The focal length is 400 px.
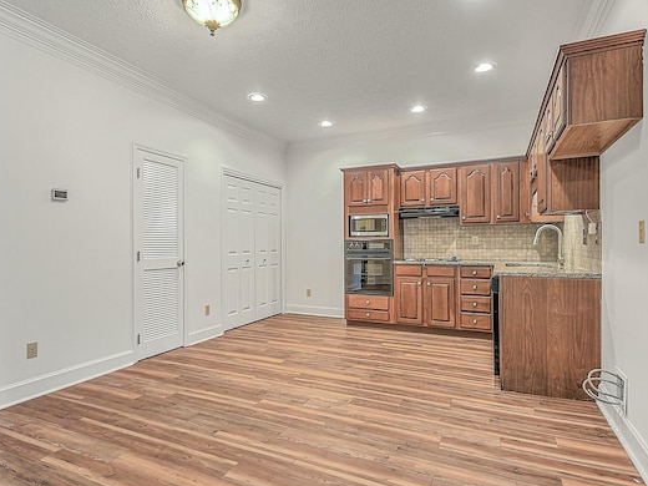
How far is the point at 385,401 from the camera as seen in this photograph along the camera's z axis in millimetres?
2877

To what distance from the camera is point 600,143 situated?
2.57 metres

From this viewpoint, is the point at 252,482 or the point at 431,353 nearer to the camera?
the point at 252,482

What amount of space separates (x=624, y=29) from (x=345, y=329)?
413 centimetres

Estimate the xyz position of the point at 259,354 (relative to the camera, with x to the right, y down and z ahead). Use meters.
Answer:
(-0.67, 1.17, 4.10)

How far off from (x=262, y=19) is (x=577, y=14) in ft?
7.51

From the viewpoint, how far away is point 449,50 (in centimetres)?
348

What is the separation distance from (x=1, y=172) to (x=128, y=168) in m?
1.14

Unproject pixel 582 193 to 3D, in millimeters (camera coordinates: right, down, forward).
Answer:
(1834, -349, 2897)

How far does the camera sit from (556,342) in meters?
2.99

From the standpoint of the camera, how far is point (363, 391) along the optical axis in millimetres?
3070

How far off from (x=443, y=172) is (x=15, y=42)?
462 cm

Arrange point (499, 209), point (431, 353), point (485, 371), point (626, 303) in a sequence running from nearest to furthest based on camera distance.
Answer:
point (626, 303), point (485, 371), point (431, 353), point (499, 209)

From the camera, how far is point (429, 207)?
5451 millimetres

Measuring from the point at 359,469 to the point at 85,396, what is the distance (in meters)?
2.20

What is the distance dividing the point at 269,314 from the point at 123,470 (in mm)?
4231

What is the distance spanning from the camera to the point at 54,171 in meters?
3.09

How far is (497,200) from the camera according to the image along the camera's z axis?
5.10m

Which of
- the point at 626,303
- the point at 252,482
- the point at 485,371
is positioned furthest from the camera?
the point at 485,371

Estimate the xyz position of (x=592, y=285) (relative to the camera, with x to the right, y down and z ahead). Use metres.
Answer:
(1.92, 0.31, 2.91)

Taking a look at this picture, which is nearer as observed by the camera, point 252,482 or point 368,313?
point 252,482

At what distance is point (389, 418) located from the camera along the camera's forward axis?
2.61 meters
